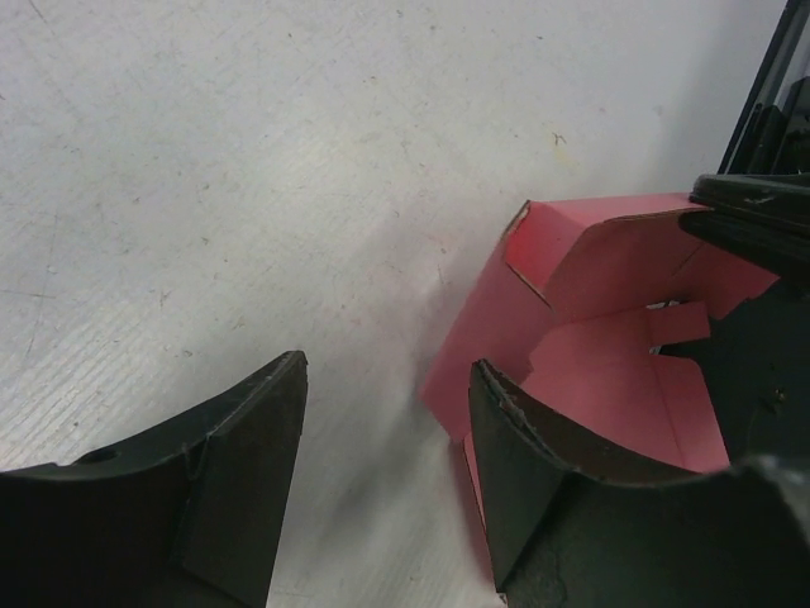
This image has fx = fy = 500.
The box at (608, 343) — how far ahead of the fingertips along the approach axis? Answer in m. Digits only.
0.050

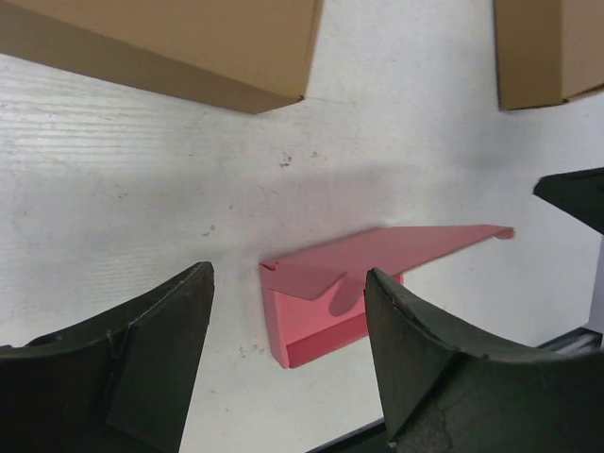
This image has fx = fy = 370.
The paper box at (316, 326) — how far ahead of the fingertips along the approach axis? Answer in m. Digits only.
0.060

